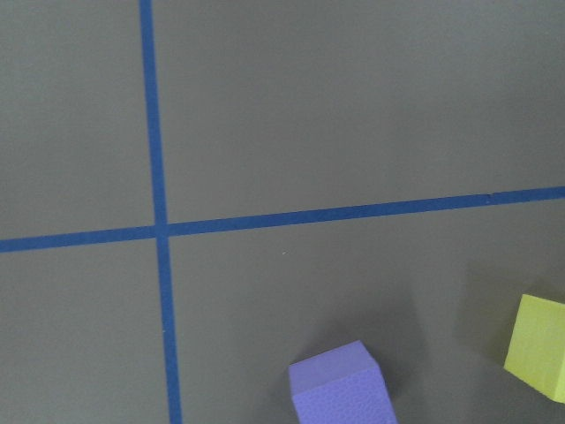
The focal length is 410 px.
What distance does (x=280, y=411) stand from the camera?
13.10 inches

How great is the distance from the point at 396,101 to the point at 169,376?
0.950ft

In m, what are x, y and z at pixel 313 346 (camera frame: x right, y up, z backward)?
(0.025, -0.108, -0.333)

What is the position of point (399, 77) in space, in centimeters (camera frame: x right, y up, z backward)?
(9.6, 11.2, -33.5)

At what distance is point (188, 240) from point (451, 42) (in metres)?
0.269

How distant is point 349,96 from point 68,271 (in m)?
0.267

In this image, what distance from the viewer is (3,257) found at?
1.071 ft

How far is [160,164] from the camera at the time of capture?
330 millimetres

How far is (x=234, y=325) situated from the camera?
332 millimetres

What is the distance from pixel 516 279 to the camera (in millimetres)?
337

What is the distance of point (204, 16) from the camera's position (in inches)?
13.02

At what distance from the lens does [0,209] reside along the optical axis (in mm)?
327

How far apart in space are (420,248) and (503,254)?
0.227 ft

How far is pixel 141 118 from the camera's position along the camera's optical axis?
32.9cm

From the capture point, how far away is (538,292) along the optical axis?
1.108ft

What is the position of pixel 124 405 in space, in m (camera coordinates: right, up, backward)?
(-0.127, -0.154, -0.329)

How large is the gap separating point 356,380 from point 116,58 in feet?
0.995

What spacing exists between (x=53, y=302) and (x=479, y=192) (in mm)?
357
